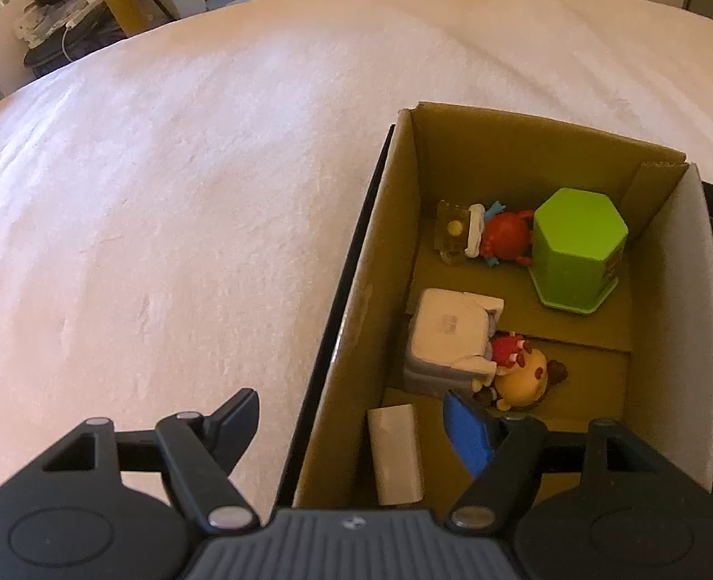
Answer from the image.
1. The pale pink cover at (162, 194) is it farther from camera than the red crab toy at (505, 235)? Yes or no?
yes
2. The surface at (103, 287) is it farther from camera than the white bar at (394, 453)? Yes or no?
yes
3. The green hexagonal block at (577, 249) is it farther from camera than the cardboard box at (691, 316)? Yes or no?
yes
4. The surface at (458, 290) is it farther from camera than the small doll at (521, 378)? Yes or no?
yes
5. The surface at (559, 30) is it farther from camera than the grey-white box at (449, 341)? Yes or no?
yes
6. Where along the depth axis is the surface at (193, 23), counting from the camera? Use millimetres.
542 mm
